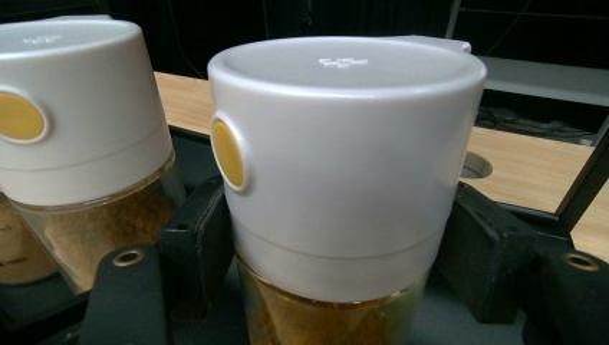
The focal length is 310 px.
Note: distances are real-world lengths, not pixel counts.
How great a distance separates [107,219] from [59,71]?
47 millimetres

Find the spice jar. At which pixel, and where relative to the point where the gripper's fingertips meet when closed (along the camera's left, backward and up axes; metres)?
[345, 166], offset (0.003, 0.069, 0.007)

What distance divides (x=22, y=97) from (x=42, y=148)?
0.014 meters

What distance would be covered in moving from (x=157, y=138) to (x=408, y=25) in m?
2.069

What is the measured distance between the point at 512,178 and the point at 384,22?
1.933m

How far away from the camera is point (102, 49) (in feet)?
0.254

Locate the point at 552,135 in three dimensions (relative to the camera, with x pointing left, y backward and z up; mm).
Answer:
(-1328, -1661, 198)

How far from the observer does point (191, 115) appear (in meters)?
0.354

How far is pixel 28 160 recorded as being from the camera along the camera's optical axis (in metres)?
0.082

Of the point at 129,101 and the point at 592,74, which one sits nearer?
the point at 129,101

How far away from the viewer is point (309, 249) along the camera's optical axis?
0.174 feet

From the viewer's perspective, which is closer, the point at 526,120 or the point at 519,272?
the point at 519,272

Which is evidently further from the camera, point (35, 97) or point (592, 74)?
point (592, 74)

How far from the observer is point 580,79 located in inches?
55.18

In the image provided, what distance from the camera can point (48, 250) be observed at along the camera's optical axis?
110 mm

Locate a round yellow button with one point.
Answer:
(229, 153)

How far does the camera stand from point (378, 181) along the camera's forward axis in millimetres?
45

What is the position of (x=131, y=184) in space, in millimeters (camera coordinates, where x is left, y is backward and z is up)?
(54, -97, -4)

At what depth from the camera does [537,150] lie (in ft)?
0.931
